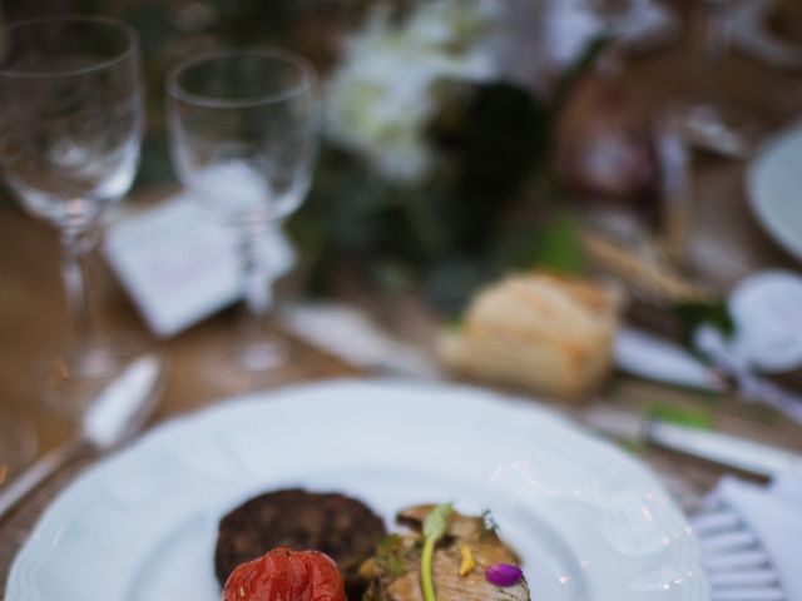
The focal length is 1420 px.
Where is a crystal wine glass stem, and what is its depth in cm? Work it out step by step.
Position in the image: (78, 281)
Opposite edges: (75, 229), (82, 348)
Size in the image = √((82 - 75)² + (348 - 229)²) = 119 px
True size ≈ 5.5 cm
Depth = focal length × true size / size in the image = 1420 × 5.5 / 119 = 65.6 cm
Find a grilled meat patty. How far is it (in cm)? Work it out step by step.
Position in the image: (300, 531)
Opposite edges: (218, 531), (385, 531)
Size in the image = 385 - 218 = 167 px
True size ≈ 6.0 cm
Depth = focal length × true size / size in the image = 1420 × 6.0 / 167 = 51.0 cm
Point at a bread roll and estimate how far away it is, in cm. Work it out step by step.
Position in the image: (536, 334)
Opposite edges: (437, 344), (615, 327)
Size in the image = √((615 - 437)² + (344 - 327)²) = 179 px
True size ≈ 8.0 cm
Depth = focal length × true size / size in the image = 1420 × 8.0 / 179 = 63.5 cm
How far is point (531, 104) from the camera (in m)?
0.726
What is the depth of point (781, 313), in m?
0.629
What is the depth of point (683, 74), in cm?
90.6
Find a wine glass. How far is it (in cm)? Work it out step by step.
Position in the image: (247, 173)
Opposite edges: (242, 50), (255, 388)
Size in the image = √((255 - 242)² + (388 - 50)²) = 338 px
True size ≈ 15.3 cm
Depth = focal length × true size / size in the image = 1420 × 15.3 / 338 = 64.3 cm
